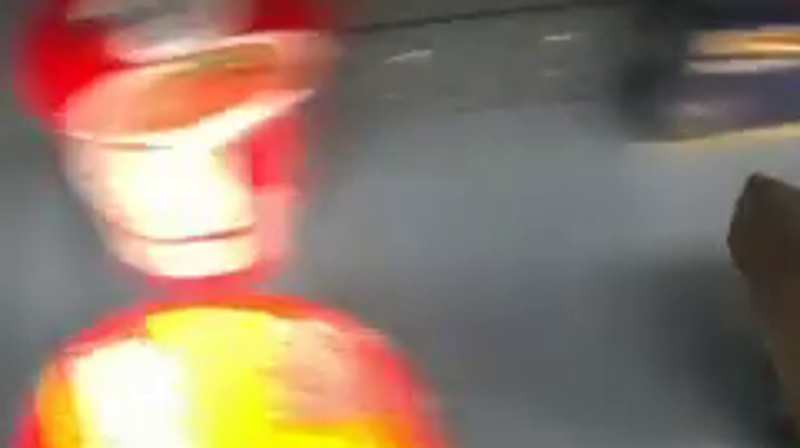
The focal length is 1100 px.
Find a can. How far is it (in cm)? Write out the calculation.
Location: (174, 58)
Opposite edges: (28, 106), (303, 106)
Span in the image = 303 − 28 = 275 px
Actual span ≈ 9.6 cm
Distance from the camera = focal length × actual span / span in the image = 1100 × 9.6 / 275 = 38.4 cm
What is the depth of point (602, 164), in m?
0.484
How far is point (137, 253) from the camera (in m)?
0.441
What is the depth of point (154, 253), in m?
0.432
